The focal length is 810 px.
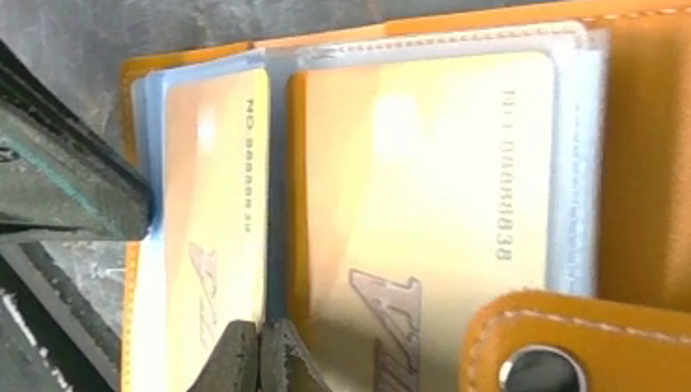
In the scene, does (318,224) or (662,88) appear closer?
(662,88)

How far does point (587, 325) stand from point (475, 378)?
17mm

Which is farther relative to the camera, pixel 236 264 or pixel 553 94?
pixel 236 264

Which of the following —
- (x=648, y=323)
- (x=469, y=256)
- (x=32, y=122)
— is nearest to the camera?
(x=648, y=323)

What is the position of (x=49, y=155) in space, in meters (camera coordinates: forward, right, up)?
(0.184, -0.069, 0.009)

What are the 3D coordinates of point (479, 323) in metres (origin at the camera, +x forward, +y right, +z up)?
(0.111, 0.018, -0.017)

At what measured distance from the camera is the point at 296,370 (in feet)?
0.37

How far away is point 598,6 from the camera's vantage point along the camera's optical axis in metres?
0.12

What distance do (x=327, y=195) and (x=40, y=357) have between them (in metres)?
0.17

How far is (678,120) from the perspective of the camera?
108mm

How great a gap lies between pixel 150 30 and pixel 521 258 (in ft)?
0.43

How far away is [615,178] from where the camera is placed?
0.376ft

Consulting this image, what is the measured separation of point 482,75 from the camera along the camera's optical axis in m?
0.12

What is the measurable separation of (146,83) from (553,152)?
0.383 feet

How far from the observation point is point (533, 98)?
0.376 ft

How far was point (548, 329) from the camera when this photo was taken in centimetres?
10.5

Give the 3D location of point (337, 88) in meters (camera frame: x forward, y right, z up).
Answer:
(0.145, -0.002, 0.019)

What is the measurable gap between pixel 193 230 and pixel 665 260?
4.05 inches

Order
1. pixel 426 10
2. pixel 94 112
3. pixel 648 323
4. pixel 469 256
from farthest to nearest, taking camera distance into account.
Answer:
pixel 94 112, pixel 426 10, pixel 469 256, pixel 648 323

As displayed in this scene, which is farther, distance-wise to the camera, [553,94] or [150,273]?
[150,273]

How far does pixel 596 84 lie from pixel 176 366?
12.0 centimetres

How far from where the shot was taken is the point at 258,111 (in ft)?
0.51

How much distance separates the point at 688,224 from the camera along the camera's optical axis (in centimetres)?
10.7
